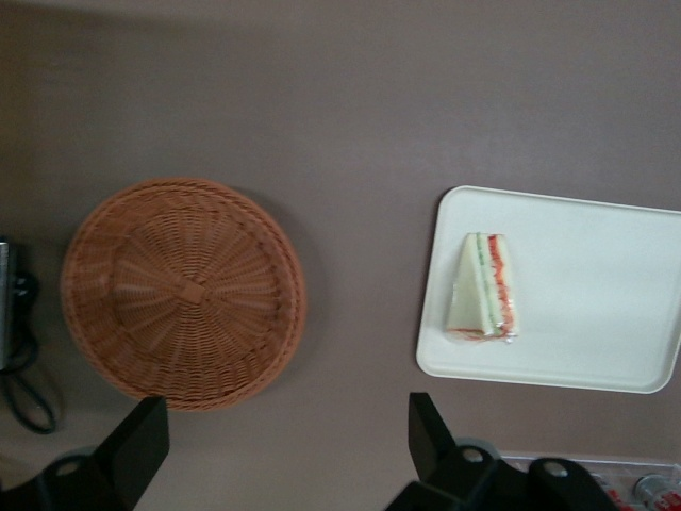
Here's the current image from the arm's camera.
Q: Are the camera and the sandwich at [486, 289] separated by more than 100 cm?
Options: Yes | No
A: No
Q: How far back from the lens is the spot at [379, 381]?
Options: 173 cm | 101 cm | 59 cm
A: 59 cm
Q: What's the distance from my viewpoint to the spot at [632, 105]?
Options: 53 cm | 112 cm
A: 53 cm
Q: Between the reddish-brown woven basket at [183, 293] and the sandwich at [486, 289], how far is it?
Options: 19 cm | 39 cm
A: 39 cm
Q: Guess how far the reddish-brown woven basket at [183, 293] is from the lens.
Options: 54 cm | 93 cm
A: 54 cm
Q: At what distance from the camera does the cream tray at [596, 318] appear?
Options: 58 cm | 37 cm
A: 58 cm
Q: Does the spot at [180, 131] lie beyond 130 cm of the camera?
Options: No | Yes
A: No
